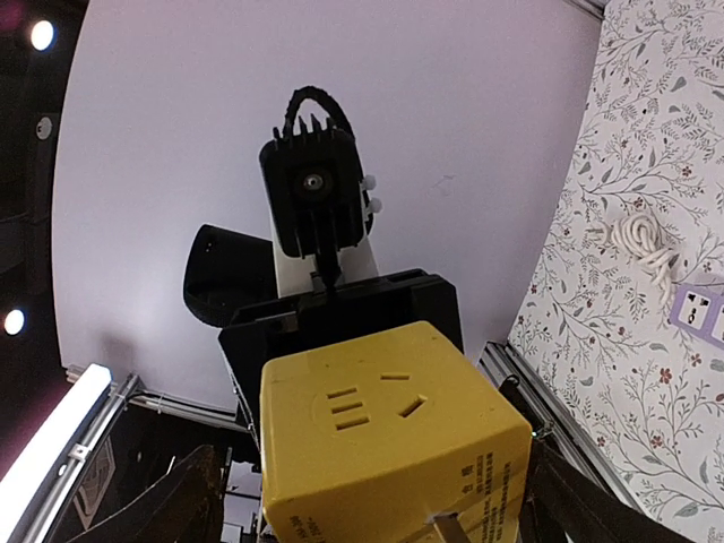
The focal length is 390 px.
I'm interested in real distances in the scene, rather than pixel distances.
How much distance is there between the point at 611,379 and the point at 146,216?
0.79 meters

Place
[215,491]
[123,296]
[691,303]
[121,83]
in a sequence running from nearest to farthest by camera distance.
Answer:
[215,491] < [691,303] < [121,83] < [123,296]

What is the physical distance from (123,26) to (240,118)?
0.30 m

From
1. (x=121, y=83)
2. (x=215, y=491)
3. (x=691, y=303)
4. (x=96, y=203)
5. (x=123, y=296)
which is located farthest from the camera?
(x=123, y=296)

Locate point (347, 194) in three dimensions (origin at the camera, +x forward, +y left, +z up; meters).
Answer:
(0.148, 0.006, 0.029)

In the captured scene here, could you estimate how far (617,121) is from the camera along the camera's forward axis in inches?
19.45

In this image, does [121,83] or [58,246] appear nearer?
[121,83]

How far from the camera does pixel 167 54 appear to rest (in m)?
0.53

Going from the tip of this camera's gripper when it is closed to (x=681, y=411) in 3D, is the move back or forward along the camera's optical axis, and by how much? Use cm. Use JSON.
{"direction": "forward", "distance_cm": 21.1}

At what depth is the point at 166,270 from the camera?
0.66m

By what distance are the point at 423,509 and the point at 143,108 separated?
0.71 m

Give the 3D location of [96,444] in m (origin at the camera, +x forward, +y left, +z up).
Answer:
(0.523, 0.473, -0.309)

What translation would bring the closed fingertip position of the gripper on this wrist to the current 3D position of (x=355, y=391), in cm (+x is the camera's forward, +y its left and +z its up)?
(0.4, 0.3, 2.1)

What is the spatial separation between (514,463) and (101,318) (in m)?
0.83

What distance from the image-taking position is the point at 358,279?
0.19m

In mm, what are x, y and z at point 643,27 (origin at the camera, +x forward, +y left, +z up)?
(425, -452, 391)

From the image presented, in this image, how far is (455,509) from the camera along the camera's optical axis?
0.246 ft

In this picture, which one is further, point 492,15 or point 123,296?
point 123,296

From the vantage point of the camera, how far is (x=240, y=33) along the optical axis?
53.6 centimetres

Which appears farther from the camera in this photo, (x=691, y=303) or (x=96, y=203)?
(x=96, y=203)

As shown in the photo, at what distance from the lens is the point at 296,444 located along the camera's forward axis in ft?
0.26

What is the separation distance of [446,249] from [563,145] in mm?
311

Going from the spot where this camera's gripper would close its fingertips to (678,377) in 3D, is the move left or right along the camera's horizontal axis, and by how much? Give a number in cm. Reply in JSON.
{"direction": "right", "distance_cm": 35.2}

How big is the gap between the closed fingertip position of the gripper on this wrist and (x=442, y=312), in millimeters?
88

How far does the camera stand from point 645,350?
382 mm

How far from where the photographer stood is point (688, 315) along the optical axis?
305 mm

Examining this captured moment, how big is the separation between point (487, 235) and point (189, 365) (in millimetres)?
645
